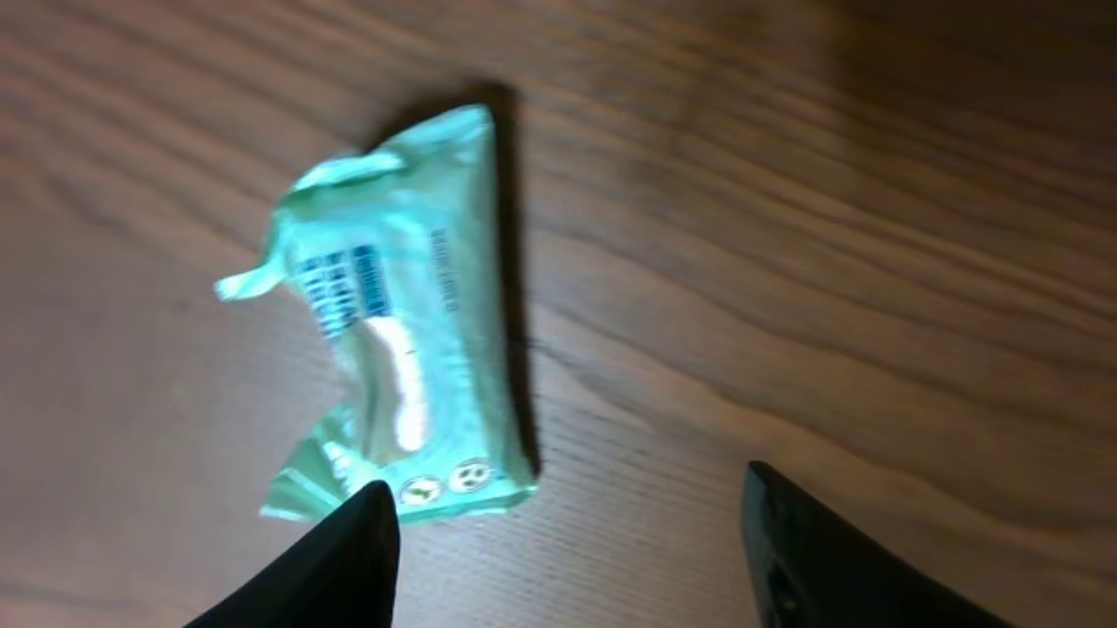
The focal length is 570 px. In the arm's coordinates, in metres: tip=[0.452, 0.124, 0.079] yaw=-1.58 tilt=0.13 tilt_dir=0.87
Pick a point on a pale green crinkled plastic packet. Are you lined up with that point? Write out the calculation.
Pale green crinkled plastic packet: at (381, 238)
Where the gripper would land: (583, 330)
Error right in the picture ≈ -0.046 m
Error up in the picture ≈ 0.036 m
Picture right, in the arm's axes = (cos(yaw), sin(yaw)) = (cos(-1.58), sin(-1.58)) = (-0.009, -1.000)
Picture up, in the arm's axes = (-sin(yaw), cos(yaw)) = (1.000, -0.009)
Move = error right × picture right + error up × picture up = -0.046 × (-0.009, -1.000) + 0.036 × (1.000, -0.009) = (0.036, 0.046) m
Goal = tip + move = (0.452, 0.124) + (0.036, 0.046) = (0.488, 0.170) m
Length of the move = √(0.036² + 0.046²) = 0.058 m
Lined up (within 0.02 m)? 0.058 ≥ 0.02, so no
